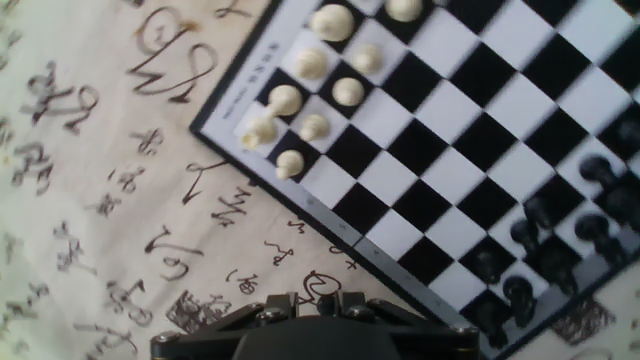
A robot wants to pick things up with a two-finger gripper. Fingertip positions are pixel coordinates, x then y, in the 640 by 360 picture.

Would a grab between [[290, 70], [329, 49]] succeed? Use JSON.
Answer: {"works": true}

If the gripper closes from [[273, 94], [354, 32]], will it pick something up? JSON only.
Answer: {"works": false, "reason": "blocked"}

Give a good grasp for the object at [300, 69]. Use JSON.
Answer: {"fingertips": [[292, 45], [330, 80]]}

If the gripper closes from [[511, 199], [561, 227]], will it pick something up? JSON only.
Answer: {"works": true}

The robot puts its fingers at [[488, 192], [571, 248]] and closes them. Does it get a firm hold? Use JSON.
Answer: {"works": false, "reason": "blocked"}

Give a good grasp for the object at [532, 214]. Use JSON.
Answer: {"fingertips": [[504, 209], [551, 237]]}

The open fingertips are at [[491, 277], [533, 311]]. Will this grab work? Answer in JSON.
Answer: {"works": true}

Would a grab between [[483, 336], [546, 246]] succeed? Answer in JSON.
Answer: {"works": false, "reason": "blocked"}

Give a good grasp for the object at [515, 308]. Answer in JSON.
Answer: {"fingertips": [[490, 276], [538, 309]]}

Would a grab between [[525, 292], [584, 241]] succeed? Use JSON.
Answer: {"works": false, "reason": "blocked"}

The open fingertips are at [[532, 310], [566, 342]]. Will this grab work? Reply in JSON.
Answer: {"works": false, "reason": "misses"}

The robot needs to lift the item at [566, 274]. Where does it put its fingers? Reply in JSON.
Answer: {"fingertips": [[527, 243], [580, 291]]}

